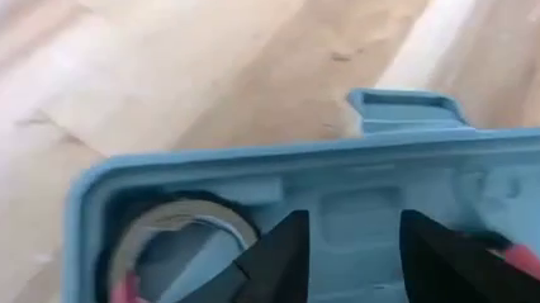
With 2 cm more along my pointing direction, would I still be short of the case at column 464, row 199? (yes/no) yes
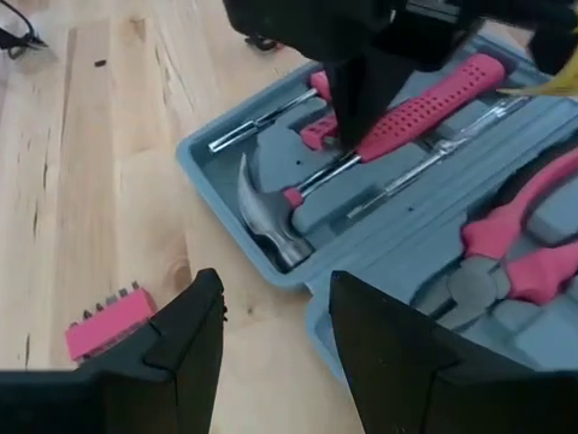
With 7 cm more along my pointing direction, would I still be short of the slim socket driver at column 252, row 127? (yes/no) yes
